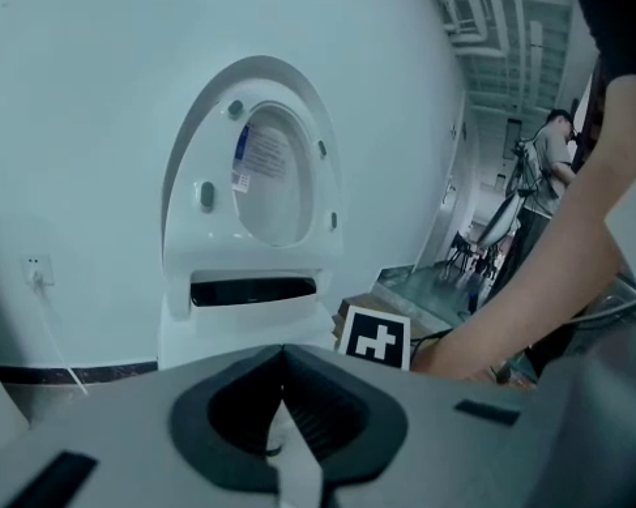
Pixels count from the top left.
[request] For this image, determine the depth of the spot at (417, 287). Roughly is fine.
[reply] The spot at (417, 287) sits about 162cm away.
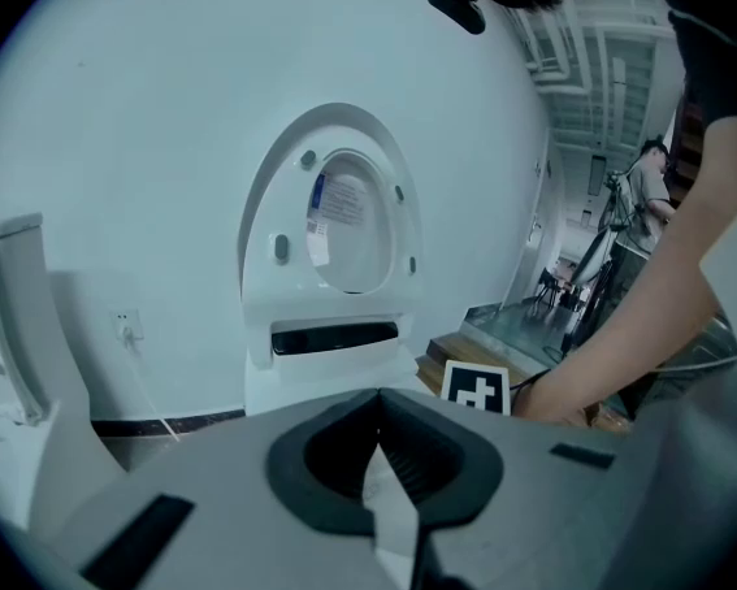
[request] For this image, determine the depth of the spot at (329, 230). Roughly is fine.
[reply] The spot at (329, 230) sits about 42cm away.
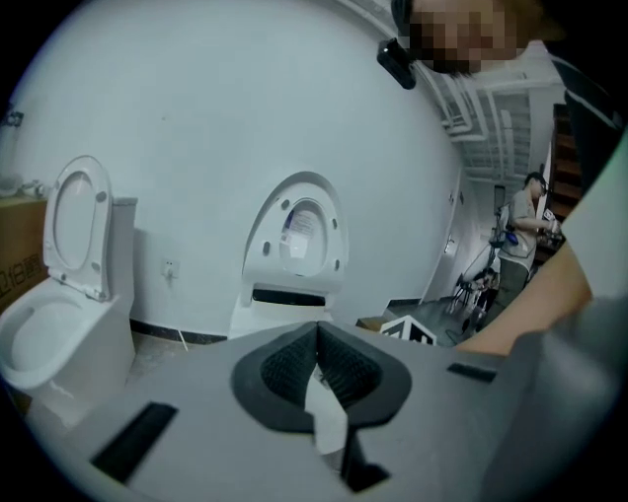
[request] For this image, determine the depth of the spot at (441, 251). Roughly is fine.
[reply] The spot at (441, 251) sits about 167cm away.
